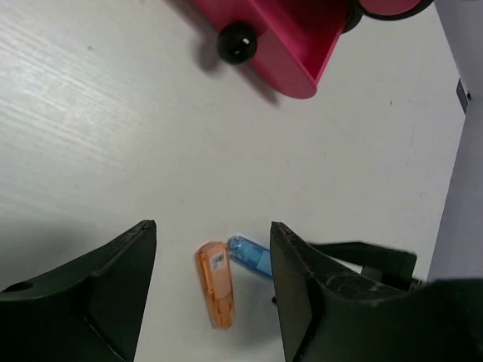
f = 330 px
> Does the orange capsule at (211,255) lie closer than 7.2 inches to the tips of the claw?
yes
